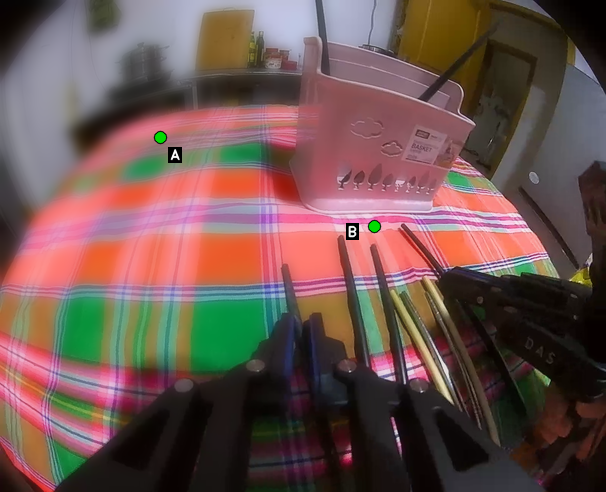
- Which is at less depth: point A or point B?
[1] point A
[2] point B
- [2] point B
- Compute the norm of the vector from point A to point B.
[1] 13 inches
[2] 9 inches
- [1] 13 inches
